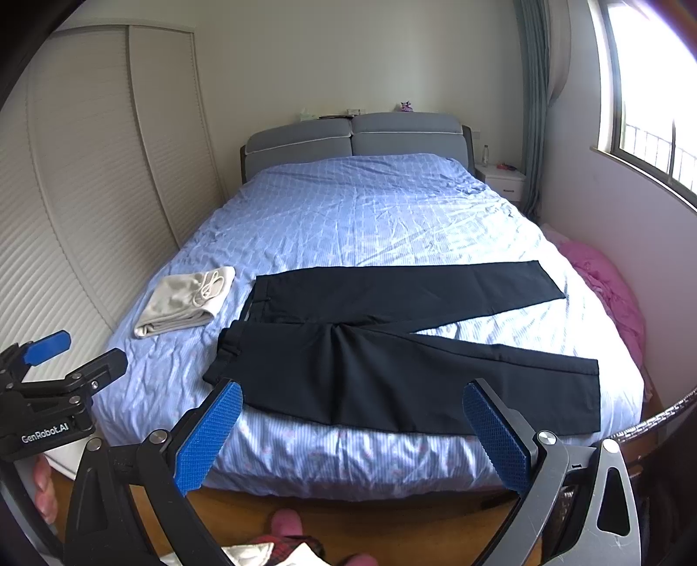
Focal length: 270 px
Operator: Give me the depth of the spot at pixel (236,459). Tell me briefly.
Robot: It's about 42.5 centimetres away.
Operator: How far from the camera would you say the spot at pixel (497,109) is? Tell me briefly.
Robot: About 166.2 centimetres from the camera.
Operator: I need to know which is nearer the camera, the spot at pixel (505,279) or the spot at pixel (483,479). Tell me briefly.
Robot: Going with the spot at pixel (483,479).
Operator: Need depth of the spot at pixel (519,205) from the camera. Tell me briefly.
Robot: 191.7 centimetres.
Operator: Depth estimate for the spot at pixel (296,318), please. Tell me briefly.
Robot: It's roughly 62.3 centimetres from the lens.
